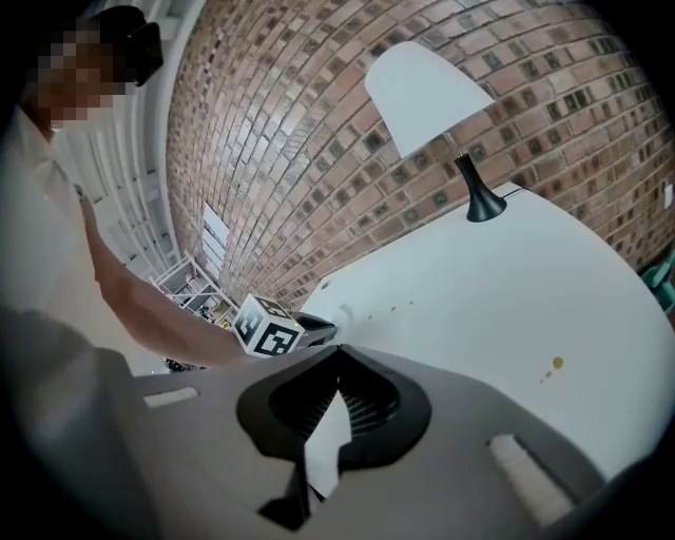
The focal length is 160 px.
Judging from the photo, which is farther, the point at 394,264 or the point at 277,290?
the point at 277,290

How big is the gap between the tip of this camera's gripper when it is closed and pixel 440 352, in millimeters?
148

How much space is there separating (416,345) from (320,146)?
0.571 metres

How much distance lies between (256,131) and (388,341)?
0.789 meters

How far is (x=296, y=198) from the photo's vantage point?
0.588 metres

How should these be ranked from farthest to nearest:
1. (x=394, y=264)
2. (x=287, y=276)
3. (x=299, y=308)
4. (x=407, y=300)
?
(x=299, y=308) > (x=287, y=276) > (x=394, y=264) > (x=407, y=300)

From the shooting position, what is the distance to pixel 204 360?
6.42 inches

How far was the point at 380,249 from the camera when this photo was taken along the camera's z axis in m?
0.567

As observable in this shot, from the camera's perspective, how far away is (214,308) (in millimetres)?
1746

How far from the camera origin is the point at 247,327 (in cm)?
20.0

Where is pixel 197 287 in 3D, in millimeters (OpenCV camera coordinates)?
(-1900, 261, 1727)

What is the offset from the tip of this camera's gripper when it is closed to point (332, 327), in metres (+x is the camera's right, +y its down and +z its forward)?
(-0.006, 0.076, 0.226)

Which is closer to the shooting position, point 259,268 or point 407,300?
point 407,300

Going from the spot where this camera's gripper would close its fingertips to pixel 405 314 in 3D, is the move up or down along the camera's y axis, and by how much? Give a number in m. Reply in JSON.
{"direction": "down", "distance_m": 0.026}

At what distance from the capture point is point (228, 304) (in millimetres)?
1888

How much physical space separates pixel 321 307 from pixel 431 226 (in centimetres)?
43.0

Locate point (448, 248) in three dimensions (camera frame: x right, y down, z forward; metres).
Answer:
(0.230, -0.041, 0.292)

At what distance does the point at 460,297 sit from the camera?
19.3 centimetres

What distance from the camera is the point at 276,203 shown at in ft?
2.096

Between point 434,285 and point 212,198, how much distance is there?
1219 mm

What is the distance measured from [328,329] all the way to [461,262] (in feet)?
0.939

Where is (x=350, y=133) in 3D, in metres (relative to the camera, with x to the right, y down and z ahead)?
(0.035, -0.387, 0.376)

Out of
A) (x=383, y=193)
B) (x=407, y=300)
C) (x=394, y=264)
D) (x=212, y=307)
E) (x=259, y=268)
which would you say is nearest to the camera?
(x=407, y=300)

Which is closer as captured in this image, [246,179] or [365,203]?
[365,203]

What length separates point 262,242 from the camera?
850mm

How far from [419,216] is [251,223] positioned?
0.807m

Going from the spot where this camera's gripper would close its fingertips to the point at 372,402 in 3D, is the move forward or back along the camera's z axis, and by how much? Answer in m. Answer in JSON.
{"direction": "back", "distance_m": 0.038}
